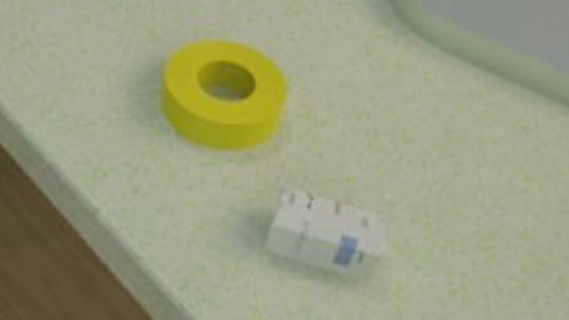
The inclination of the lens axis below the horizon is 45°.
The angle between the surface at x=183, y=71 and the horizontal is 0°.
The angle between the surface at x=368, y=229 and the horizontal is 0°.
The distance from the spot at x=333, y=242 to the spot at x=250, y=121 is 8 cm.
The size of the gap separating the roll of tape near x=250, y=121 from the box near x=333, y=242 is 4 cm.
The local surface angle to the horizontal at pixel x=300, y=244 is 89°.
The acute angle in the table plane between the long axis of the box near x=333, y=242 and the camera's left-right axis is 11°.
